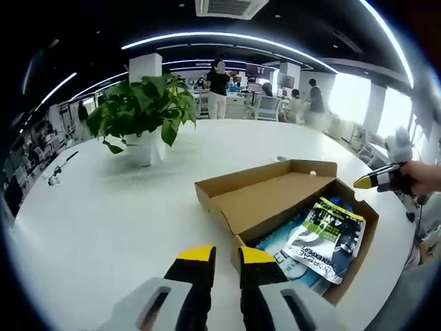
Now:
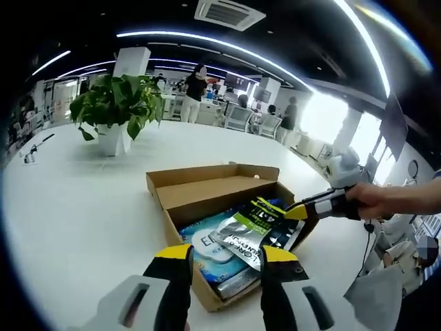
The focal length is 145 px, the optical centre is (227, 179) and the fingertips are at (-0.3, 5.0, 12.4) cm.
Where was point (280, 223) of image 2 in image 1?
[346, 225]
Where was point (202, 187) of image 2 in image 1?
[263, 194]
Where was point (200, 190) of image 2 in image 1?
[263, 198]
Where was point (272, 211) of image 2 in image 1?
[337, 212]
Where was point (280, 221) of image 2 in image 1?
[346, 223]
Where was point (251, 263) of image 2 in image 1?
[327, 275]
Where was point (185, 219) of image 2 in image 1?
[254, 235]
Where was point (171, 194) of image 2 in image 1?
[234, 208]
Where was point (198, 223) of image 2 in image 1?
[267, 237]
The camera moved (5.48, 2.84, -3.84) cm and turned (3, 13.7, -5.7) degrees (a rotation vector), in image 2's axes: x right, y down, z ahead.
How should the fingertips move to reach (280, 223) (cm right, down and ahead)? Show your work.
In image 1: (346, 225)
Lens distortion: too large to triangulate
Estimated depth ≈ 27.3 cm
Right of the camera ≈ 10.8 cm
Down from the camera ≈ 8.9 cm
From the fingertips = (right, down, depth) - fingertips = (10.8, 8.9, 27.3) - (-0.3, 5.0, 12.4) = (11.1, 3.9, 14.9) cm
Would the fingertips close on that exact spot? no
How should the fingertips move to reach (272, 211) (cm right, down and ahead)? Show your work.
In image 1: (337, 212)
Lens distortion: too large to triangulate
Estimated depth ≈ 30.5 cm
Right of the camera ≈ 10.0 cm
Down from the camera ≈ 7.1 cm
From the fingertips = (right, down, depth) - fingertips = (10.0, 7.1, 30.5) - (-0.3, 5.0, 12.4) = (10.3, 2.1, 18.1) cm
Would the fingertips close on that exact spot? no
